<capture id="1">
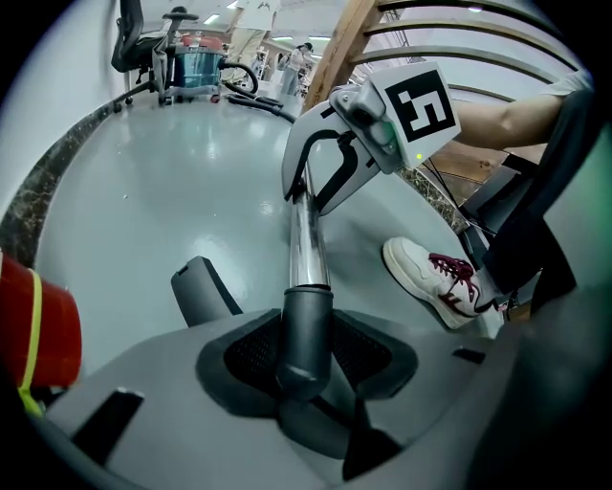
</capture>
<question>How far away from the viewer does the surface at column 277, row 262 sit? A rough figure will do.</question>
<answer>0.19m.</answer>
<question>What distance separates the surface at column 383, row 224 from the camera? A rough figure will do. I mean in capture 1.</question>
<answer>0.35m.</answer>
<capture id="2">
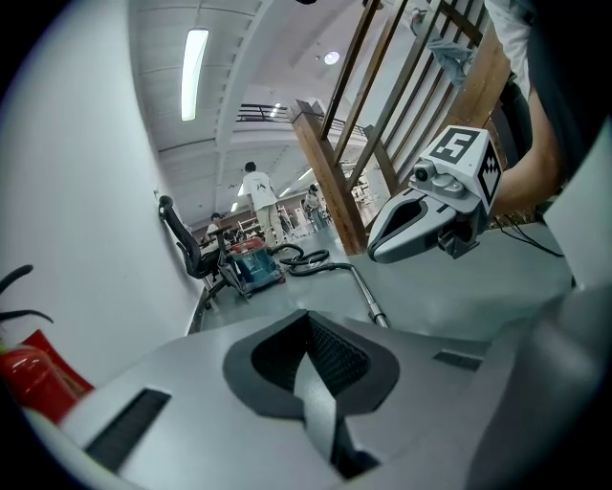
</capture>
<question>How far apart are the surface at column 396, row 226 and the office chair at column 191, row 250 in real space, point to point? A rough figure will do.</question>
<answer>1.49m.</answer>
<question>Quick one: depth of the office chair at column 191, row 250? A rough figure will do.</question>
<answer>1.12m.</answer>
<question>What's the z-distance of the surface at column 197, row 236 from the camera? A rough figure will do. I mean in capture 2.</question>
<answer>4.97m.</answer>
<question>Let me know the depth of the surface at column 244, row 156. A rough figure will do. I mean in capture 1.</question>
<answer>0.31m.</answer>
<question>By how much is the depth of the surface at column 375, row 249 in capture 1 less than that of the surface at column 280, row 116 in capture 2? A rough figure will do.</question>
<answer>3.15m.</answer>
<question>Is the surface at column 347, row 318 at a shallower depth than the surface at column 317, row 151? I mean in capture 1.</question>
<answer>Yep.</answer>
